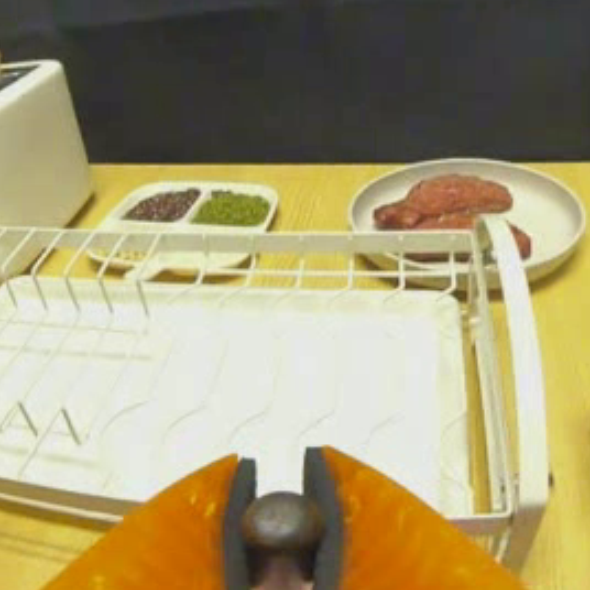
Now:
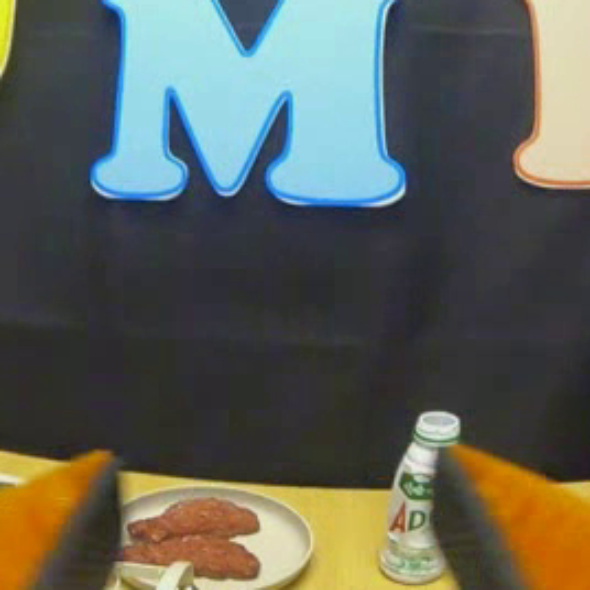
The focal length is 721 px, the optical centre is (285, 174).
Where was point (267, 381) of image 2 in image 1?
[495, 51]
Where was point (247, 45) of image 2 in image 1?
out of view
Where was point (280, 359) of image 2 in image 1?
[507, 25]
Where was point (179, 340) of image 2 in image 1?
[397, 12]
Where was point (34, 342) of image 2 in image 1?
[235, 36]
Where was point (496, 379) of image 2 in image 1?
out of view
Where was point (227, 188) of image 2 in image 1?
out of view
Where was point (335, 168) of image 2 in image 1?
out of view
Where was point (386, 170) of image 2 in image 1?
out of view
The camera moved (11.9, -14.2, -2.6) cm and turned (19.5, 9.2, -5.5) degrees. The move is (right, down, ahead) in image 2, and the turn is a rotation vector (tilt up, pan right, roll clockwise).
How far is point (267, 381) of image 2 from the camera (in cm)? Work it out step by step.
Same point in image 1: (495, 51)
Lens distortion: too large to triangulate
Depth by eye ≈ 76.9 cm
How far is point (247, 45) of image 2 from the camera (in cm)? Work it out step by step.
Same point in image 1: out of view, so can't triangulate
Depth by eye ≈ 77.1 cm
